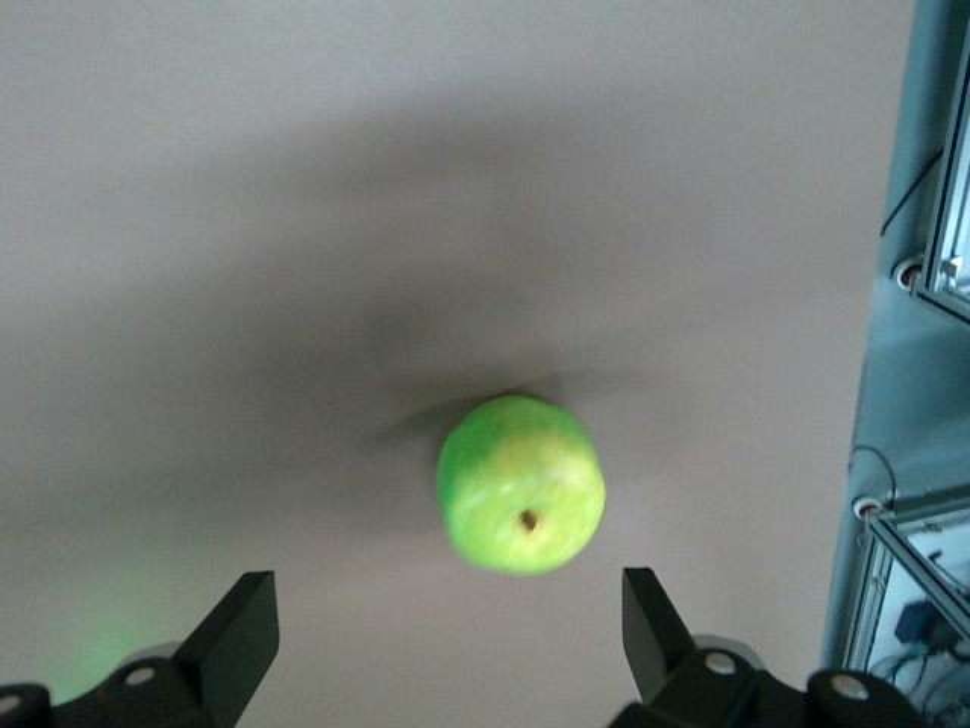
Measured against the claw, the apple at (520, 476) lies right.
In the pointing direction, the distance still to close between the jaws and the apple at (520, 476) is 9 cm.
